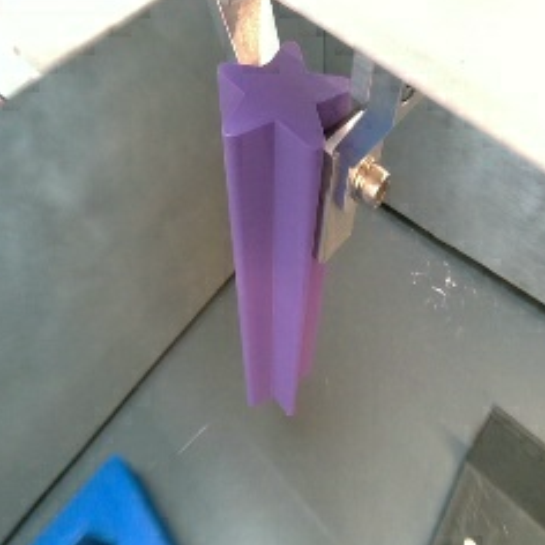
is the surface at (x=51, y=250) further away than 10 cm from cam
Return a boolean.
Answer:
true
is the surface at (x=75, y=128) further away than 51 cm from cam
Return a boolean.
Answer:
false
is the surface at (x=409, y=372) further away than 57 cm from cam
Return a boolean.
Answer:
false
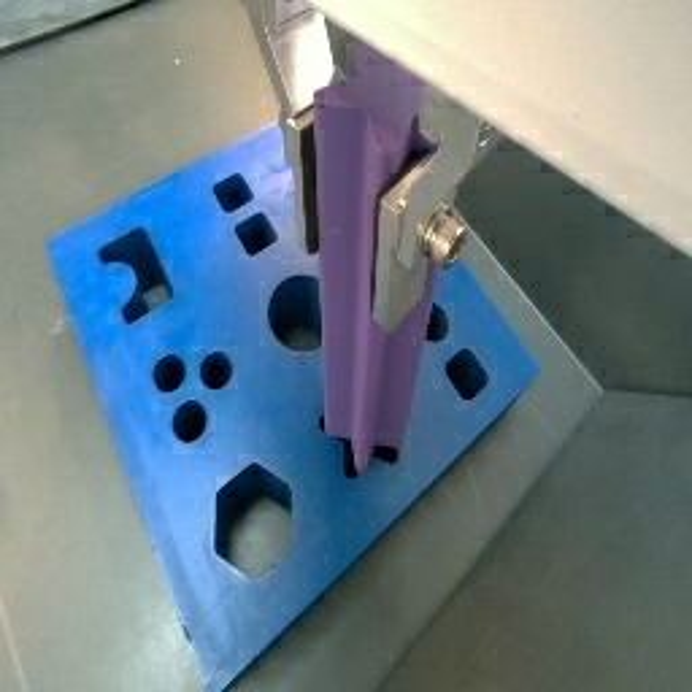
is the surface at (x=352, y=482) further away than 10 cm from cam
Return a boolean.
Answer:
true
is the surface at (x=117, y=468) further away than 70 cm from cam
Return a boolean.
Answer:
false
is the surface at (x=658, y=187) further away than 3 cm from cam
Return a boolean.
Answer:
true
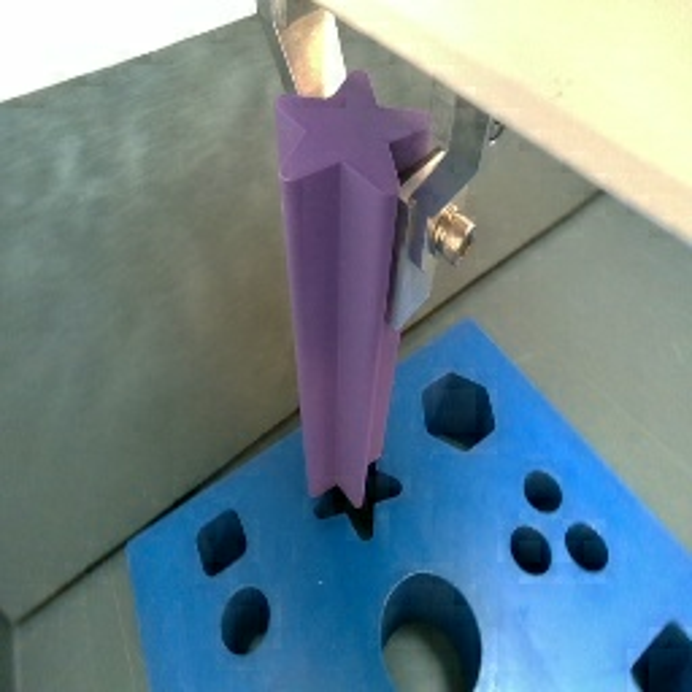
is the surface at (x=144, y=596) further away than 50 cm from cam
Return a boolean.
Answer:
false
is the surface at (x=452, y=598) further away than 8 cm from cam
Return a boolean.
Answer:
true
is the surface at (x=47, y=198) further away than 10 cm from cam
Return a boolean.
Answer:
true
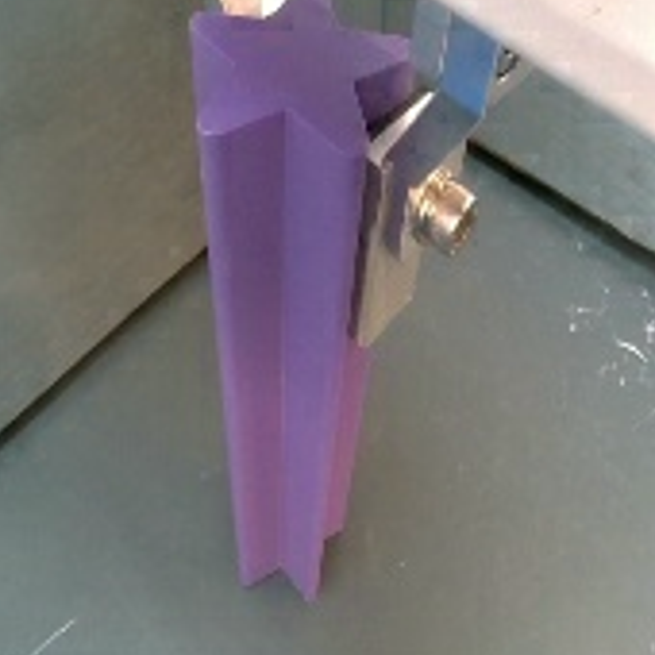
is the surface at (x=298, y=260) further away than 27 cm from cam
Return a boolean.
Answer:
false
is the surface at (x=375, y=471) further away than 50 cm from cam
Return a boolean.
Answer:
false
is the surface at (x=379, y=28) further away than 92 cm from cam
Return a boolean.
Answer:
false
